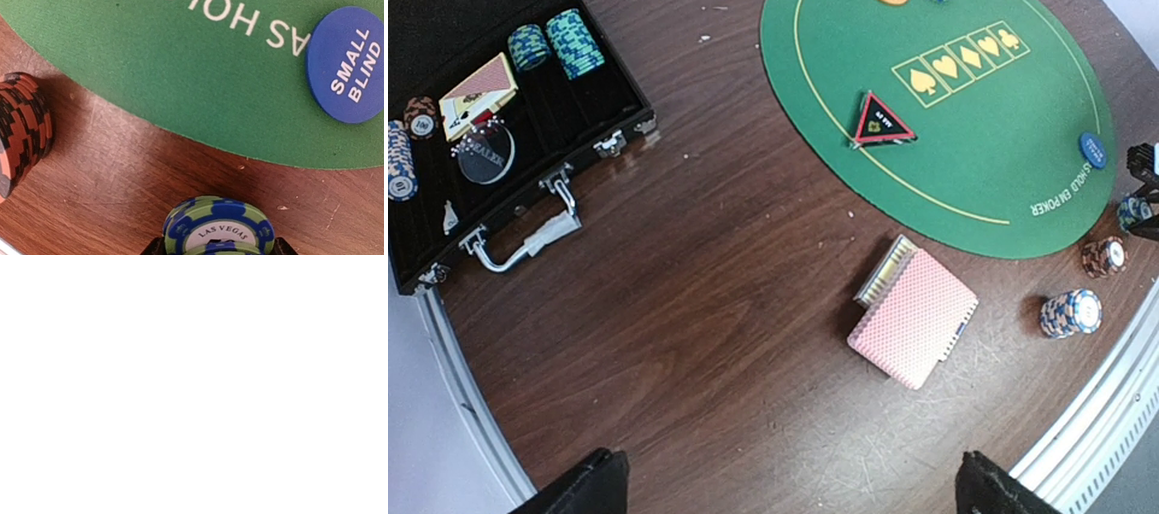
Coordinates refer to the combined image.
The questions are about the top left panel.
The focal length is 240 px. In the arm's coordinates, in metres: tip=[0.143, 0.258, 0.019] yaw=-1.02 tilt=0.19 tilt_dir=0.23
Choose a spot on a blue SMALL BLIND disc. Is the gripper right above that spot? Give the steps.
Blue SMALL BLIND disc: pixel (351, 63)
Spot straight below the gripper: (218, 251)
Offset right in the image ≈ 0.054 m
Offset up in the image ≈ 0.078 m
Image right, in the arm's axes = (cos(yaw), sin(yaw)) = (cos(-1.02), sin(-1.02)) = (0.523, -0.852)
Image up, in the arm's axes = (-sin(yaw), cos(yaw)) = (0.852, 0.523)
Move = offset right × image right + offset up × image up = 0.054 × (0.523, -0.852) + 0.078 × (0.852, 0.523) = (0.095, -0.005) m
New position = tip + move = (0.143, 0.258) + (0.095, -0.005) = (0.238, 0.253) m
Distance to move = √(0.095² + (-0.005)²) = 0.095 m
Lined up (within 0.02 m)? 0.095 ≥ 0.02, so no
